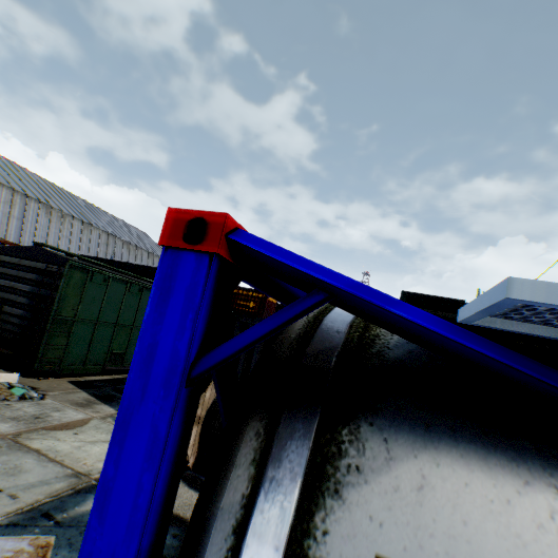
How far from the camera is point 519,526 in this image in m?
0.85

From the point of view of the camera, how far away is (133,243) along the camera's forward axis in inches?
2024

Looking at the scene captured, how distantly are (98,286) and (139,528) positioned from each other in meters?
11.2

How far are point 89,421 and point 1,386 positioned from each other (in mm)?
2857

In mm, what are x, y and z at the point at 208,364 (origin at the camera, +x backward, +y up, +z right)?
(-996, -258, -214)

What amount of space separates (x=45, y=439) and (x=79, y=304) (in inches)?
203

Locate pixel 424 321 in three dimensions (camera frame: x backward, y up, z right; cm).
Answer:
(-99, -12, 42)

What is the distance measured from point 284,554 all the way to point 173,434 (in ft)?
1.43

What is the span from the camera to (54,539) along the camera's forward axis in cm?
351

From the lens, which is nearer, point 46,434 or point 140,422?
point 140,422

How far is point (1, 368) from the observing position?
371 inches

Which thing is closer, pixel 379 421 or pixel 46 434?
pixel 379 421

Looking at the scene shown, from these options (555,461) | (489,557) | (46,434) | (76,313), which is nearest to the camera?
(489,557)

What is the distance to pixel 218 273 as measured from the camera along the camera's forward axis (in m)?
1.08

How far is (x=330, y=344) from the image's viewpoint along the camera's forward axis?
135cm

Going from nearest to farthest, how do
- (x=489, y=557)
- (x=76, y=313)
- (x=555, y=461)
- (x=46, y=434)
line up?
(x=489, y=557) → (x=555, y=461) → (x=46, y=434) → (x=76, y=313)

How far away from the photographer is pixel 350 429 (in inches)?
41.4

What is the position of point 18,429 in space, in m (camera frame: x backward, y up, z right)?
(-5.87, -2.76, -4.76)

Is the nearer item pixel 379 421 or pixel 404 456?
pixel 404 456

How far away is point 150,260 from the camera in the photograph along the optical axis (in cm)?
5436

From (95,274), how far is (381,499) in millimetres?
11344

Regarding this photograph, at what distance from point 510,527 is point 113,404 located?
9.59 m

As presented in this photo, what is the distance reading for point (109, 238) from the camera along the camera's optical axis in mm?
46013
